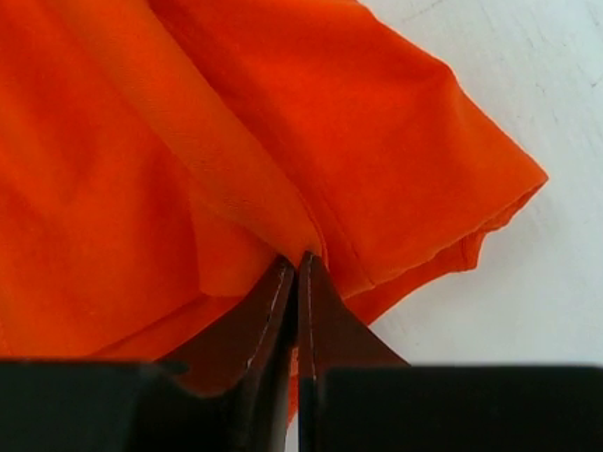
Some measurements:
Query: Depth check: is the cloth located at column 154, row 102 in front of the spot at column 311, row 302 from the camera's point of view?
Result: no
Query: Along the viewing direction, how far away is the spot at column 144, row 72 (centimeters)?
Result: 16.2 centimeters
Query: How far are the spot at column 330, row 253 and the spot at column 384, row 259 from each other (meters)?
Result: 0.018 meters
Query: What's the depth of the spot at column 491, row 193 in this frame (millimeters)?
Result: 183 millimeters
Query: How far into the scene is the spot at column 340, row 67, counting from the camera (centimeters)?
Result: 18.8 centimeters
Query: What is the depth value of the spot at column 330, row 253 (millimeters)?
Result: 190 millimeters
